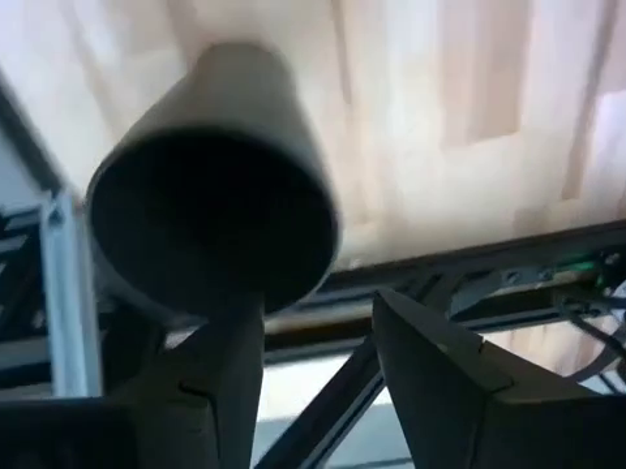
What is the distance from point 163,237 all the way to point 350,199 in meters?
0.143

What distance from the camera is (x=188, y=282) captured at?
0.156 metres

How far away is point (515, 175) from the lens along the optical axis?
0.270 metres

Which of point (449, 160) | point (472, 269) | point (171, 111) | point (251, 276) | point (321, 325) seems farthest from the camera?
point (321, 325)

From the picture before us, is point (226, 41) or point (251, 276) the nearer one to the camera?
point (251, 276)

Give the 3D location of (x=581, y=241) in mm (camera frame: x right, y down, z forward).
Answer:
(179, 5, 291)

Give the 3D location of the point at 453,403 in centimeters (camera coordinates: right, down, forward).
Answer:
(2.3, 2.8, 7.2)

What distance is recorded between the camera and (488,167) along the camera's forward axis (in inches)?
10.47

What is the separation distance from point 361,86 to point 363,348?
150 millimetres

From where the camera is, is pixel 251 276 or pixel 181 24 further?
pixel 181 24

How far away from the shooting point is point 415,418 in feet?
0.283

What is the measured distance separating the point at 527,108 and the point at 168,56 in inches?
7.83

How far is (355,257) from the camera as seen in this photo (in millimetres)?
303

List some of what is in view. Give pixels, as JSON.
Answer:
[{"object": "black cup", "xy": [211, 196]}]

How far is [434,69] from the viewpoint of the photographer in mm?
228

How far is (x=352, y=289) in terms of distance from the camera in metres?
0.301

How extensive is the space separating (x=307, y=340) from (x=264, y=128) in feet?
0.819

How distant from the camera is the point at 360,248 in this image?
0.298m
